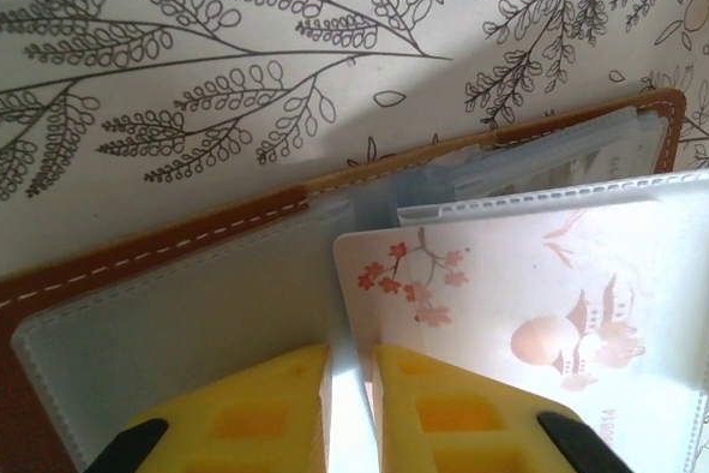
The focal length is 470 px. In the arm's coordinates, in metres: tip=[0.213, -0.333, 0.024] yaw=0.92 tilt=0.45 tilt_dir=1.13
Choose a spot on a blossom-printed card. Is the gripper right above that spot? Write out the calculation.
Blossom-printed card: at (496, 303)
Going straight down, the gripper lands at: (350, 362)
Gap right in the image ~ 0.021 m
Gap up in the image ~ 0.017 m
Image right, in the arm's axes = (cos(yaw), sin(yaw)) = (cos(0.92), sin(0.92)) = (0.606, 0.796)
Image up, in the arm's axes = (-sin(yaw), cos(yaw)) = (-0.796, 0.606)
Move = gap right * image right + gap up * image up = 0.021 * (0.606, 0.796) + 0.017 * (-0.796, 0.606) = (-0.001, 0.027) m
Goal = tip + move = (0.213, -0.333) + (-0.001, 0.027) = (0.212, -0.306) m
Length of the move = sqrt((-0.001)**2 + 0.027**2) = 0.027 m
Lined up (within 0.02 m)? 0.027 >= 0.02, so no
